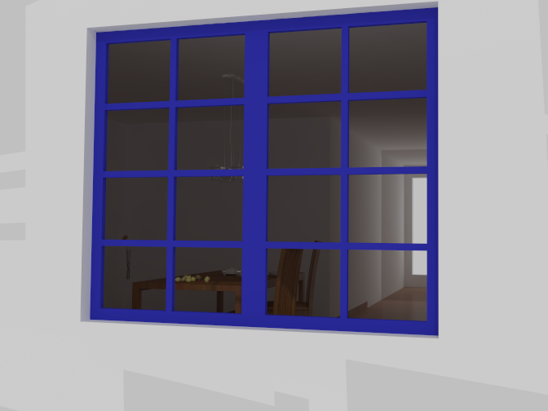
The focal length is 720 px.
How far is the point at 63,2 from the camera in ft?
11.9

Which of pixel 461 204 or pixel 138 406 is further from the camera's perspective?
pixel 138 406

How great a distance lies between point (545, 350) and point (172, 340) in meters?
1.64

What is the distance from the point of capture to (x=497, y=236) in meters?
2.95

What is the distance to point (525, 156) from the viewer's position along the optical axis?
2924 millimetres

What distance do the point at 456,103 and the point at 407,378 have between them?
1177 mm

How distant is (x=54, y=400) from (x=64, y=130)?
131 centimetres

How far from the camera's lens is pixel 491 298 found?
2948 mm

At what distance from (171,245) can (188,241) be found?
0.30 ft

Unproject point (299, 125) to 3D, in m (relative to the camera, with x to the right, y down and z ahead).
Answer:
(0.31, -0.96, 8.64)

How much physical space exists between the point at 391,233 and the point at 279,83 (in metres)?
7.05

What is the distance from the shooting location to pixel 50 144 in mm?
3612

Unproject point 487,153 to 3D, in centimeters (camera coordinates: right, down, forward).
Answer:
(89, -22, 297)

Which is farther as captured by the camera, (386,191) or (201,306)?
(386,191)

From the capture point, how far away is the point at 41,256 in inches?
142

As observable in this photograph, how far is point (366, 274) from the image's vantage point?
10.7m

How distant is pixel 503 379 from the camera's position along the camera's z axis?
2.92m

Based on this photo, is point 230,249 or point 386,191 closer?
point 230,249

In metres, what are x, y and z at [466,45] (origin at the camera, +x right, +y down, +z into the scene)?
(0.81, -0.68, 3.01)

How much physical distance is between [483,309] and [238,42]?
2.97m

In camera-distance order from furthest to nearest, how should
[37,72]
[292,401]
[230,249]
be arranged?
[230,249], [37,72], [292,401]

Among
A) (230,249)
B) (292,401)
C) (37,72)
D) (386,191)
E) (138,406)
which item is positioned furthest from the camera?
(386,191)

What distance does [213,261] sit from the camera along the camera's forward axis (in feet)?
29.3
